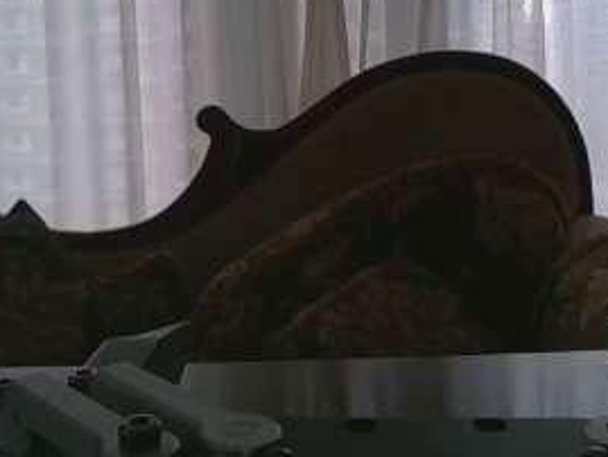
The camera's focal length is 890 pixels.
> What's the distance to the spot at pixel (68, 349) from the camera position in m?
1.51 m
> Is the spot at pixel (507, 134) at a shallower depth than the spot at pixel (572, 78)? (yes/no)
yes
> Distance of the spot at pixel (435, 297) from the lens in m?
1.50 m
> Could you estimate how far the spot at pixel (423, 188) is from the camera in m?
1.61 m
> Where along the depth axis is the spot at pixel (179, 44), counting from the camera in m?
2.41 m
> what depth is the spot at pixel (554, 292) at
[m]
1.53 m
